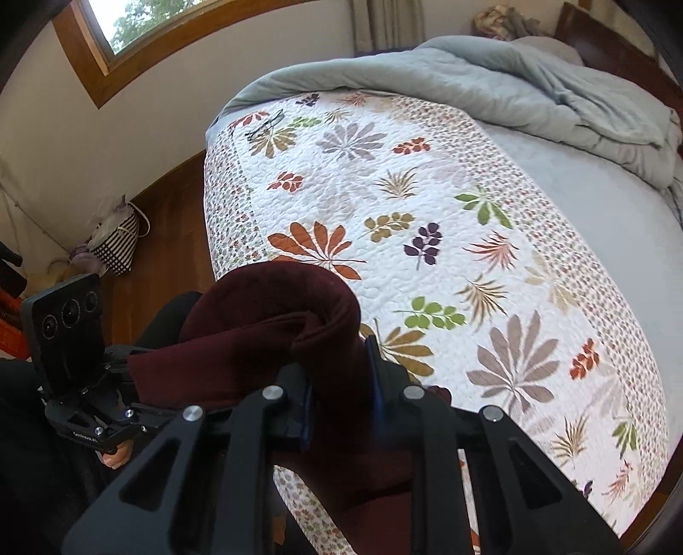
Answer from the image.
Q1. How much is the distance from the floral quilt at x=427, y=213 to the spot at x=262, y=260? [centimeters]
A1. Approximately 30.3 centimeters.

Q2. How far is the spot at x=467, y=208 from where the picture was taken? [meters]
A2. Its depth is about 0.450 meters.

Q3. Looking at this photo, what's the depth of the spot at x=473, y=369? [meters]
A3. It's roughly 0.327 meters from the lens.

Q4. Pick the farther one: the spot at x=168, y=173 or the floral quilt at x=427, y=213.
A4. I'd go with the spot at x=168, y=173.

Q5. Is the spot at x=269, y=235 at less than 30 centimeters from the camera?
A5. No

